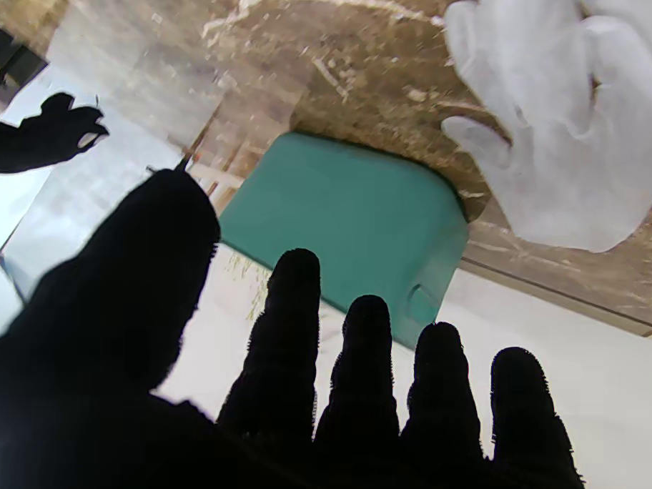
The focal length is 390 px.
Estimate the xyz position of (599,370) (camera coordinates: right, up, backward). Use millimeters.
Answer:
(344, -159, -481)

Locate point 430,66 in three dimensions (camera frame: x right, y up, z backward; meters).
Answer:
(0.062, 0.104, -0.229)

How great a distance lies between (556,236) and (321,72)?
209 millimetres

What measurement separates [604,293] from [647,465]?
20.4 centimetres

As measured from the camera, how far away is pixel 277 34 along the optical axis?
11.11 inches

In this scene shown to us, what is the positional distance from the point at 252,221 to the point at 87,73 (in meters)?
0.51

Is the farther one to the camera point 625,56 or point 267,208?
point 267,208

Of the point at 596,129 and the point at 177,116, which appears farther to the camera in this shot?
the point at 177,116

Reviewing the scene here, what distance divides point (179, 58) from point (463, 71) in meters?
0.32

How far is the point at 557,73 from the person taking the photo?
0.17 m

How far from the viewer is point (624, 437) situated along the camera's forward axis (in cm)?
44.1

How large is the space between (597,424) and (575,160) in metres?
0.41

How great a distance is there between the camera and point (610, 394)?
0.47m

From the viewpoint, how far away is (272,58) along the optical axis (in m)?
0.32

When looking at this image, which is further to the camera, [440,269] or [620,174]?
[440,269]

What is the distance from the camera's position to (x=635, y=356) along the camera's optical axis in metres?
0.47

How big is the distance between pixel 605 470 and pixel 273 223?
0.47 meters

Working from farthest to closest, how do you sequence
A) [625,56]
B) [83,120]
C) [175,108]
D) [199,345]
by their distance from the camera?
[199,345]
[175,108]
[83,120]
[625,56]

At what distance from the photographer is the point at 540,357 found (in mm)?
521

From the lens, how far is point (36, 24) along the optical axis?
571mm

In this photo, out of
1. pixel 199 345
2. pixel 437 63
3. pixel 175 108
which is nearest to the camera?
pixel 437 63

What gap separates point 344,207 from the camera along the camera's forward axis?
0.35 metres

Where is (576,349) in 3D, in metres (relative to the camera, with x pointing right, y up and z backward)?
(0.329, -0.138, -0.503)
